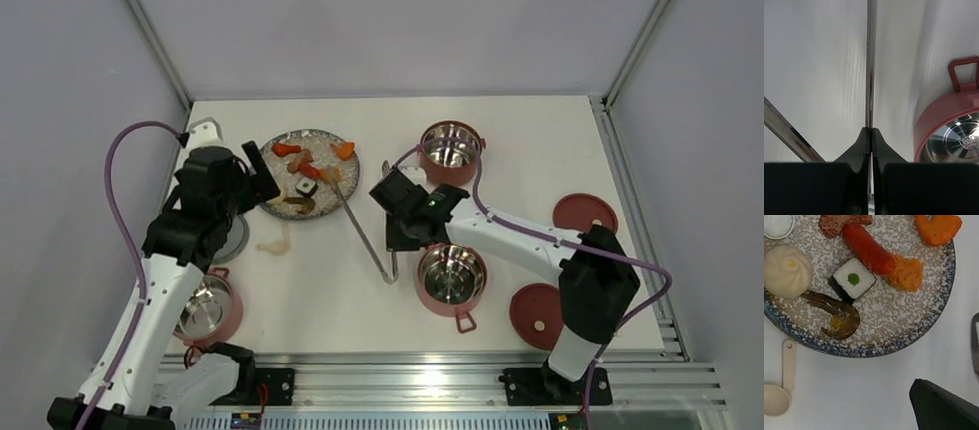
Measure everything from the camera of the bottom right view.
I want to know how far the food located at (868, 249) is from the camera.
Depth: 0.397 m.
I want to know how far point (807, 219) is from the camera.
Depth: 0.427 m.
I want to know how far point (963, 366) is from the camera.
Depth: 0.469 m.
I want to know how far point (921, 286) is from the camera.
Depth: 0.464 m.
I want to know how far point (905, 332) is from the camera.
Depth: 0.434 m.
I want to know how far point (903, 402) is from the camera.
Depth: 0.428 m.
